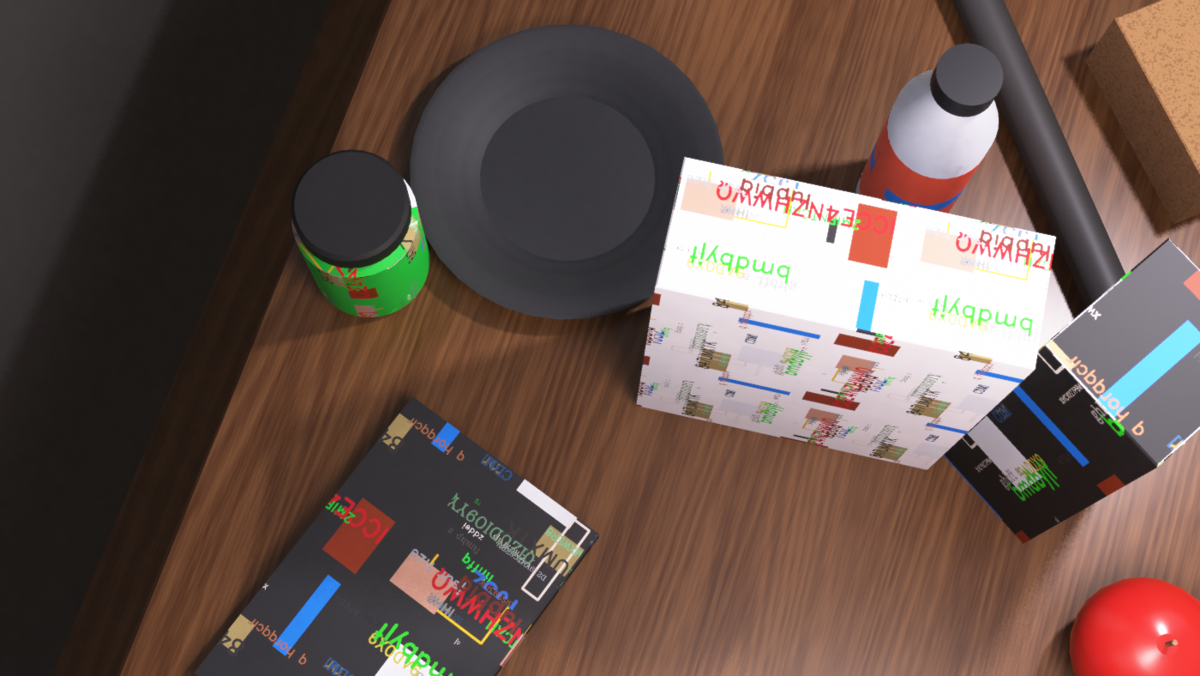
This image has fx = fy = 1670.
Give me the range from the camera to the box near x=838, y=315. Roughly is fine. In this image, the depth of the box near x=838, y=315 is roughly 66 cm.
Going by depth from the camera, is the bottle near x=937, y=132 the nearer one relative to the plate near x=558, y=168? Yep.
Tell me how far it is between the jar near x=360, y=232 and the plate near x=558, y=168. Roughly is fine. From the jar near x=360, y=232 to the plate near x=558, y=168 it is 15 cm.
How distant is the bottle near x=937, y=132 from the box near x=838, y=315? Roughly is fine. From the box near x=838, y=315 to the bottle near x=937, y=132 it is 15 cm.
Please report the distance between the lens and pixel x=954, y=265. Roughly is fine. Pixel x=954, y=265 has a depth from the camera of 67 cm.
